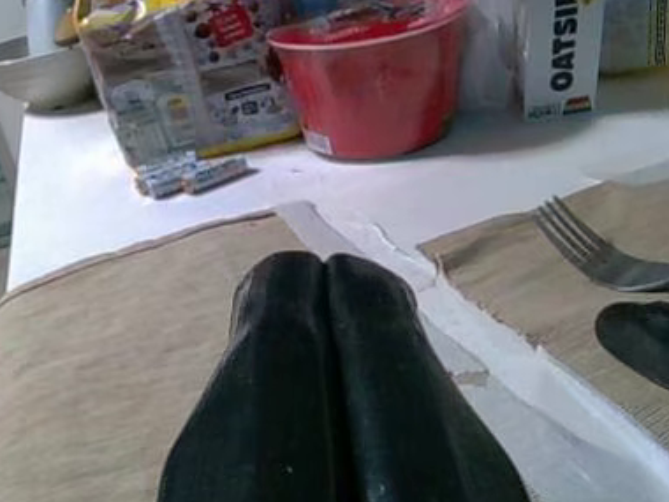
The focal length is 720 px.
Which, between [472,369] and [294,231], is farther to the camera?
[294,231]

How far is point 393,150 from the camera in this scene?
0.48 metres

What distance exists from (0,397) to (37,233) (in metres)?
0.18

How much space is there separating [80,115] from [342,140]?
341 millimetres

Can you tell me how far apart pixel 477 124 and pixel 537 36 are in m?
0.08

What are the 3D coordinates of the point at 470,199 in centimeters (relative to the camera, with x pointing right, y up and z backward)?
(7.7, 3.0, -42.0)

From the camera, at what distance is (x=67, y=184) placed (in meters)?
0.53

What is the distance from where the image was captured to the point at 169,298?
360mm

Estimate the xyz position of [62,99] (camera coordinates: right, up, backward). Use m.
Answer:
(-0.286, 0.159, -0.711)

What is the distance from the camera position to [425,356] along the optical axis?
0.07 meters

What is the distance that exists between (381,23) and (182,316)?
0.24 m

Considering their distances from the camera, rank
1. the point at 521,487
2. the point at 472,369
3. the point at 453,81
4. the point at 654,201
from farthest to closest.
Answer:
the point at 453,81, the point at 654,201, the point at 472,369, the point at 521,487

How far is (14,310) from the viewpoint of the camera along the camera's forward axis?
0.37 m

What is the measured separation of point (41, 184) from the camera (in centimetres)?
53.6

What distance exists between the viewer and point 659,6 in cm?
51.2

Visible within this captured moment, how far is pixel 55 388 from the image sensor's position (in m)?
0.30

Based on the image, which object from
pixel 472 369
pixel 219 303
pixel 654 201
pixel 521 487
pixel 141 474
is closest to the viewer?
pixel 521 487

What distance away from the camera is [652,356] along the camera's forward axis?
0.27 meters

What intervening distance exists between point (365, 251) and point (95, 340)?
14.8 cm

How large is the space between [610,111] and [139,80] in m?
0.33

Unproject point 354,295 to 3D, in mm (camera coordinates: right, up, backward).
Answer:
(2, -5, -82)

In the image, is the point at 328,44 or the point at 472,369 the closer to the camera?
the point at 472,369

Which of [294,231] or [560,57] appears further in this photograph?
[560,57]
